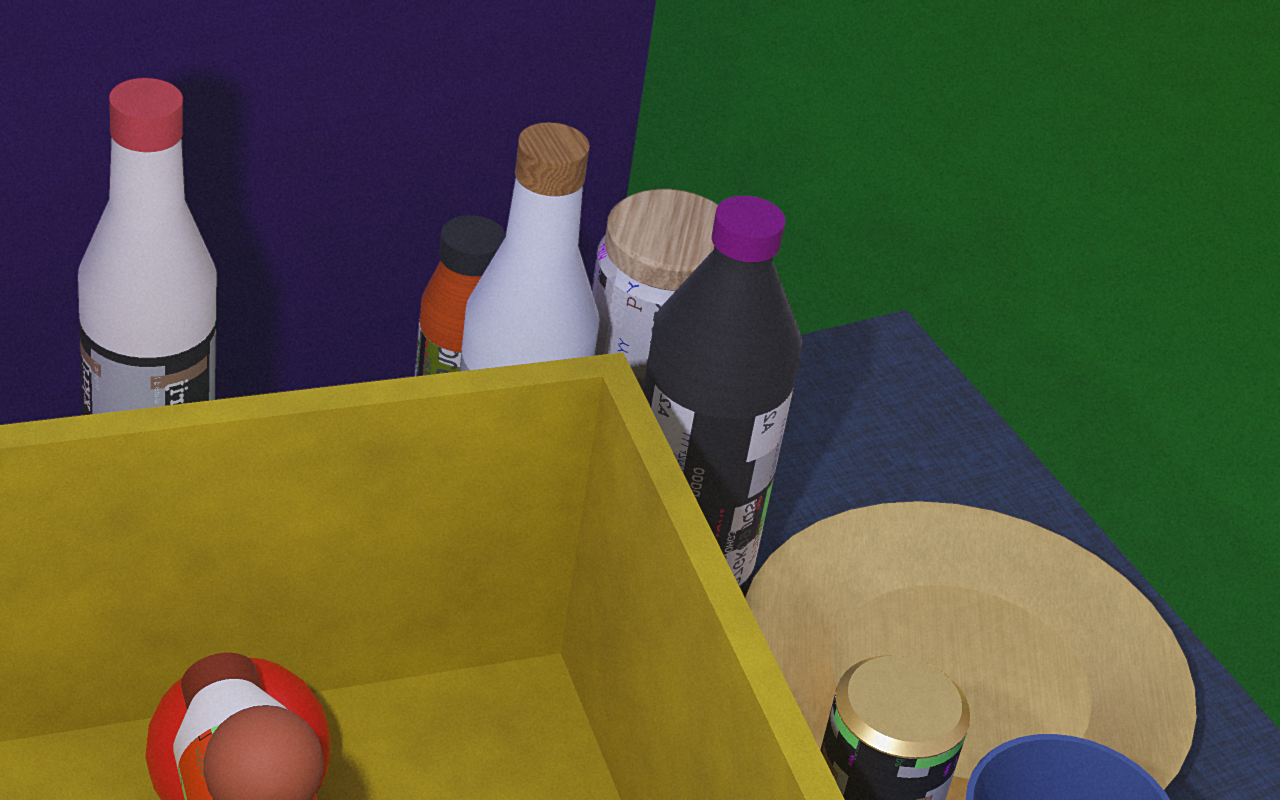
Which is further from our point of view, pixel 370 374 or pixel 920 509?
pixel 370 374

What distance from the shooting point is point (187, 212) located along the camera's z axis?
1043 mm

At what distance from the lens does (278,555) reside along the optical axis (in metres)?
1.007

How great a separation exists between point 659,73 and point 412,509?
1910 mm

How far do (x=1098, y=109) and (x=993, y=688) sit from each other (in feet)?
6.279

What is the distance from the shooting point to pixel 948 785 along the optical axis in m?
0.946

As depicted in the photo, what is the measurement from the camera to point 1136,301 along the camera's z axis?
2.642 meters

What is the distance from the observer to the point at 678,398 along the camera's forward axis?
3.469ft

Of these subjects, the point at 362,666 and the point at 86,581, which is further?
the point at 362,666

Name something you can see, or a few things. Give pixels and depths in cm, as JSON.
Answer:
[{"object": "bottle", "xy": [146, 268], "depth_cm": 103.4}]

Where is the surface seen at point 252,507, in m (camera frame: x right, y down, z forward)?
(-0.158, 0.044, 0.984)

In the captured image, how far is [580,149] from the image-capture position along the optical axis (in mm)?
1016

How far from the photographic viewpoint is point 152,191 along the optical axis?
101.7cm

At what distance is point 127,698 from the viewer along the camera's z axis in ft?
3.393

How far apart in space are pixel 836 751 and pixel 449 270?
319 millimetres

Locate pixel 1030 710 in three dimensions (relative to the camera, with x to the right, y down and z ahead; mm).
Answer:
(181, 144, 1118)

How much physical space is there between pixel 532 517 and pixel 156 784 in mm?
194

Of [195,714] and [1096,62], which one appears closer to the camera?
[195,714]
